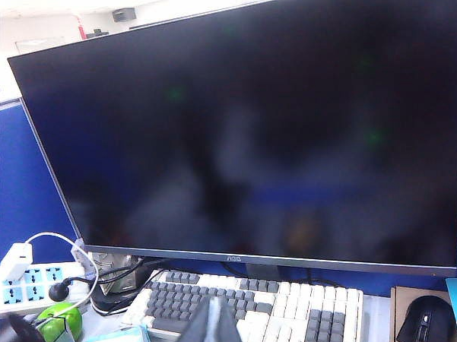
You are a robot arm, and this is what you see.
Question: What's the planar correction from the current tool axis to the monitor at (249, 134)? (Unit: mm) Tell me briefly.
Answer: Shift 6 mm to the right and 121 mm down.

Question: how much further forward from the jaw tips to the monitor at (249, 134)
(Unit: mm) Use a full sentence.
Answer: Along the tool axis, the monitor at (249, 134) sits beyond the tool tip by 341 mm.

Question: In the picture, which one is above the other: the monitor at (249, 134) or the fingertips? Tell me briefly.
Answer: The monitor at (249, 134) appears above the fingertips in the picture.

